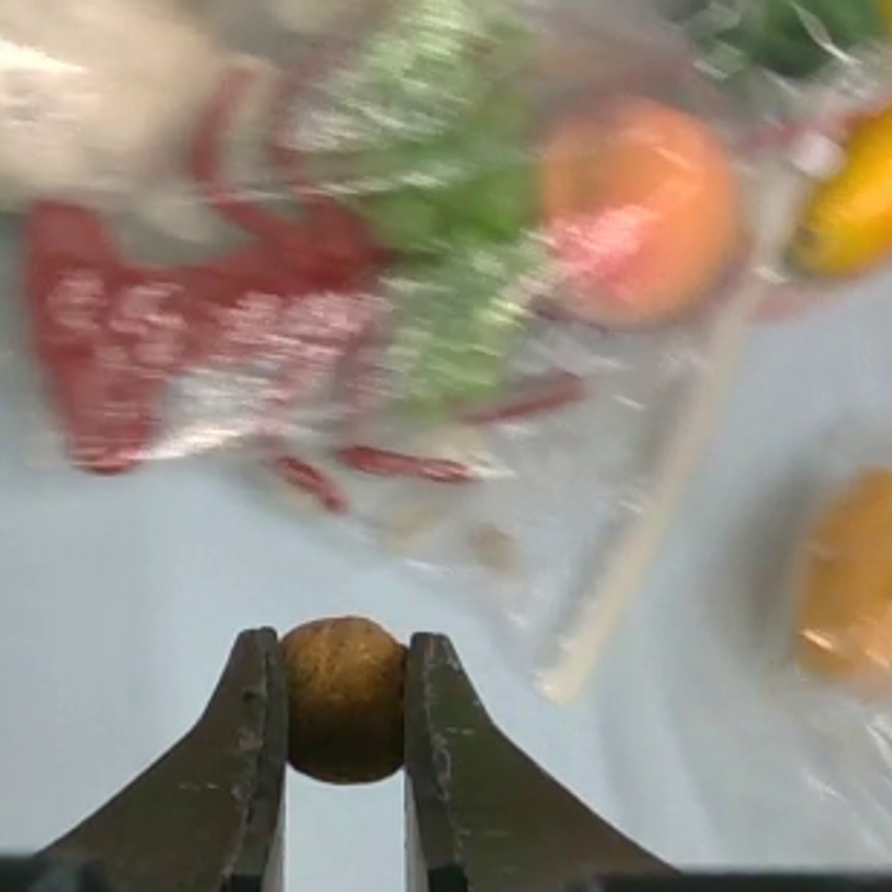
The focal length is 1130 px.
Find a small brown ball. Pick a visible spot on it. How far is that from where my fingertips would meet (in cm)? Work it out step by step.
Where the fingertips would meet: pixel (345, 650), depth ≈ 14.9 cm
Small brown ball: pixel (350, 700), depth ≈ 12.8 cm
Forward = object depth - fingertip depth = 12.8 - 14.9 = -2.1 cm
Right of the fingertips ≈ 0.1 cm
Down from the fingertips ≈ 0.3 cm
Straight-line distance = √(forward² + right² + down²) = √((-2.1)² + 0.1² + 0.3²) = 2.1 cm
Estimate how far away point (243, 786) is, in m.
0.093
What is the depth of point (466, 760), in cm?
9.9
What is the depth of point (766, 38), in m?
0.439
